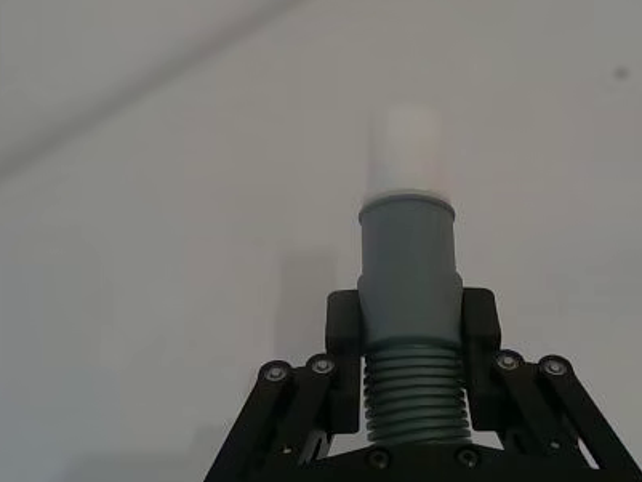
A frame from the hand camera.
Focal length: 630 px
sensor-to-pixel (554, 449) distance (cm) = 11.6
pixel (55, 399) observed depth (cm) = 25.8
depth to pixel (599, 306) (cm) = 23.0
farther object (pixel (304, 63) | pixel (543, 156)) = pixel (304, 63)
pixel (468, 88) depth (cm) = 30.1
